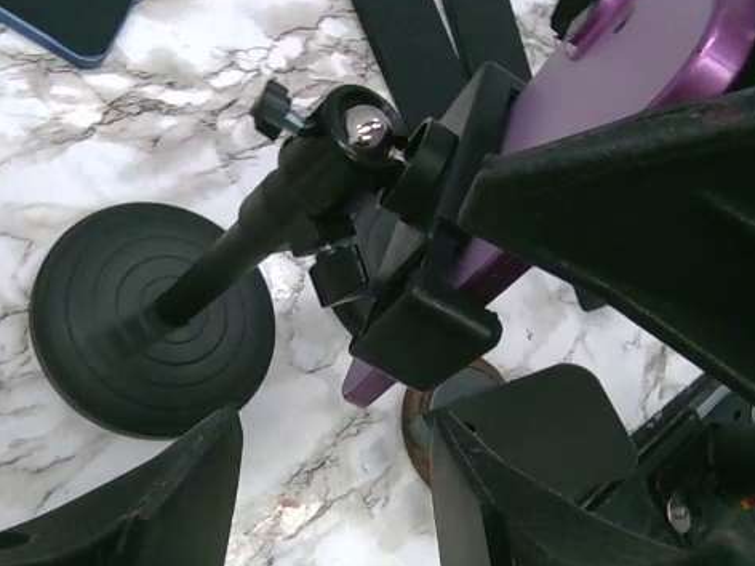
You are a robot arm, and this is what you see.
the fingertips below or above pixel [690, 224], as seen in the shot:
below
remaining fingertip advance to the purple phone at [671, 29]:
1.7 cm
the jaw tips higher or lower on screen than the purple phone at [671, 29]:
lower
